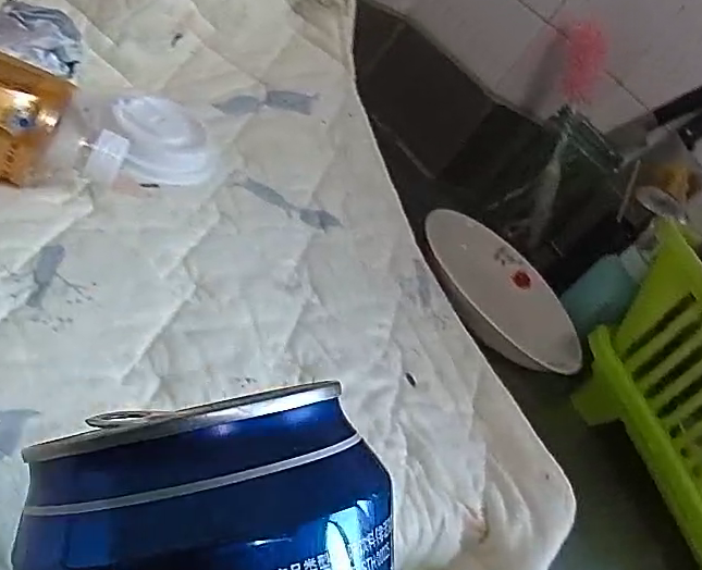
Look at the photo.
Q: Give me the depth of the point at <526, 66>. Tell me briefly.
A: The camera is 72.1 cm from the point at <526, 66>.
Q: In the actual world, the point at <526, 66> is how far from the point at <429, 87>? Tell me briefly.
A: It comes to 11.5 cm.
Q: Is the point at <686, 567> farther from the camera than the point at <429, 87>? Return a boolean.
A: false
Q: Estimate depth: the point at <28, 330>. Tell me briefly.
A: 27.6 cm or so.
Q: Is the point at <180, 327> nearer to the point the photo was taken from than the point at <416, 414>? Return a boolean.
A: true
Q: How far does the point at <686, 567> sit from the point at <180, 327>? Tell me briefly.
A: ~50.6 cm
